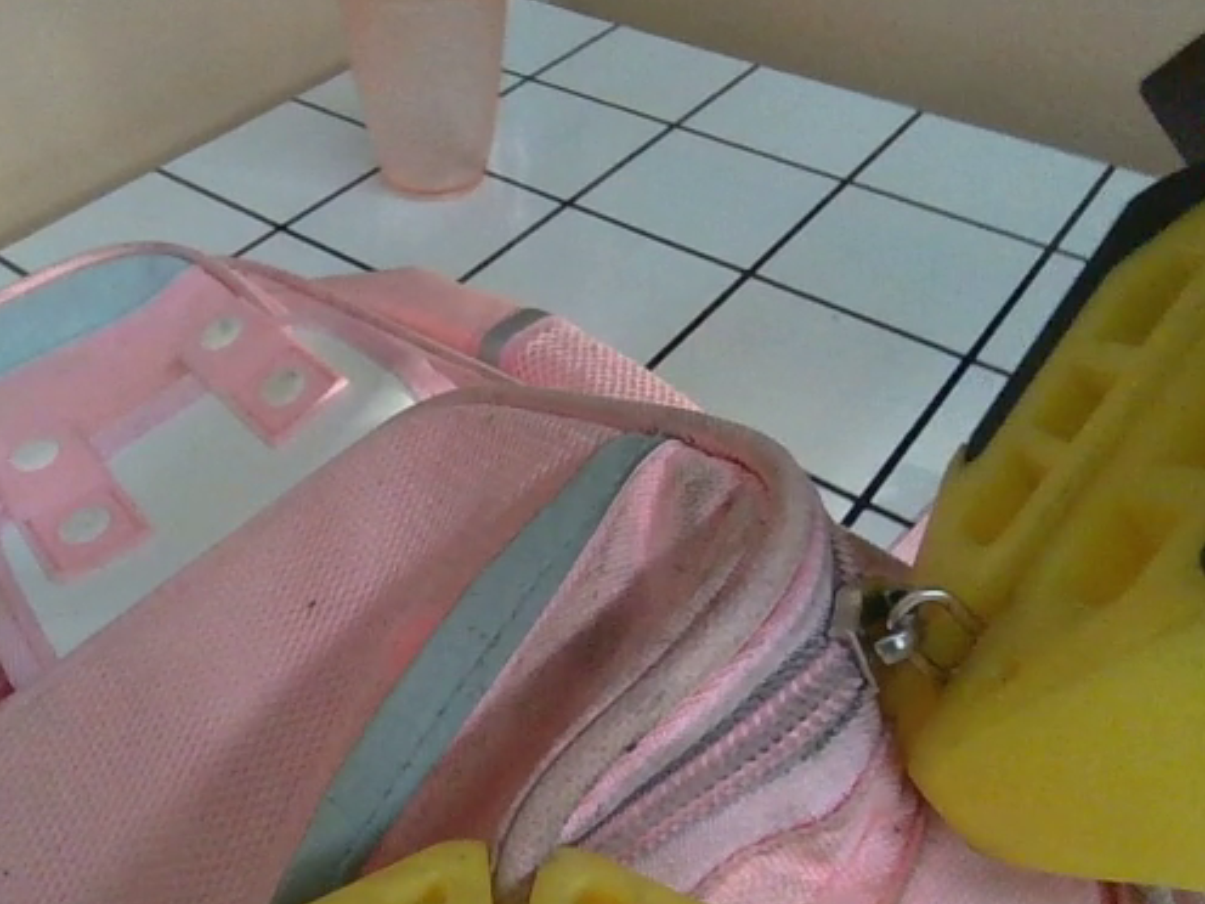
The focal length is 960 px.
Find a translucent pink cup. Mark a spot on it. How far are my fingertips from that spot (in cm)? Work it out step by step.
Where the fingertips would meet: at (491, 897), depth: about 9.4 cm
Translucent pink cup: at (423, 69), depth: about 42.5 cm
Forward = object depth - fingertip depth = 42.5 - 9.4 = 33.1 cm
Right of the fingertips: about -2.5 cm
Down from the fingertips: about -24.7 cm
Distance = sqrt(forward^2 + right^2 + down^2) = sqrt(33.1^2 + (-2.5)^2 + (-24.7)^2) = 41.4 cm
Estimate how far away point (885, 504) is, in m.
0.338
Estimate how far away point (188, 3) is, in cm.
52.0
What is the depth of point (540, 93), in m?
0.552
